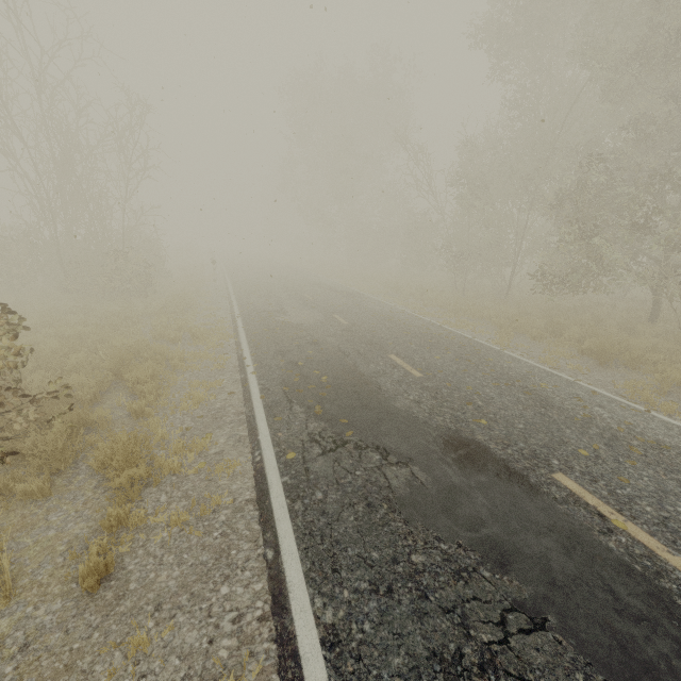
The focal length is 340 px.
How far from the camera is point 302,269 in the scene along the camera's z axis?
105ft

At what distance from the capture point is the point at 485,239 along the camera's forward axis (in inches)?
727

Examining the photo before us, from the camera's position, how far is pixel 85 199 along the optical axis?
612 inches

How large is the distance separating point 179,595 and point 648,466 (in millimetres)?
6177

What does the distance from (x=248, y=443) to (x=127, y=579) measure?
7.75 feet

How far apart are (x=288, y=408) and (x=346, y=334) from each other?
488 cm

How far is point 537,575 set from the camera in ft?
10.6

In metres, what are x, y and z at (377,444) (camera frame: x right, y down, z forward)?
(0.57, 1.61, 5.27)

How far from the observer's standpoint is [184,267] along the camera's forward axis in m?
28.5

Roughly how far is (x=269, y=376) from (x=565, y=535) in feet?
19.6

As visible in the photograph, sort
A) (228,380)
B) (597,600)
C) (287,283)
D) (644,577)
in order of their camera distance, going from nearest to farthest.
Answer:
(597,600)
(644,577)
(228,380)
(287,283)

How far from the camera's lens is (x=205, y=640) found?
291 cm

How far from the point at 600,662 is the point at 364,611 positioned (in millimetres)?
1812

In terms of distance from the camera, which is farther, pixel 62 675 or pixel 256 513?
pixel 256 513

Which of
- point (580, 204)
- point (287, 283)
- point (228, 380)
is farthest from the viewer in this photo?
point (287, 283)

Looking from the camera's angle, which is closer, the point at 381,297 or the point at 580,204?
the point at 580,204

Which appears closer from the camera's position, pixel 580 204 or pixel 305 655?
pixel 305 655

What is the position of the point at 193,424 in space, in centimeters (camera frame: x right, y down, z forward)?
(-268, 152, 618)

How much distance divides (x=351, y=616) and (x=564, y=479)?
131 inches

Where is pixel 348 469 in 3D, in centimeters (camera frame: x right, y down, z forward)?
(11, 179, 473)

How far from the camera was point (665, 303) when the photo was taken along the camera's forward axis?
54.8ft

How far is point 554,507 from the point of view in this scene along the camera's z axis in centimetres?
406

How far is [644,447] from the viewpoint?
17.5 feet
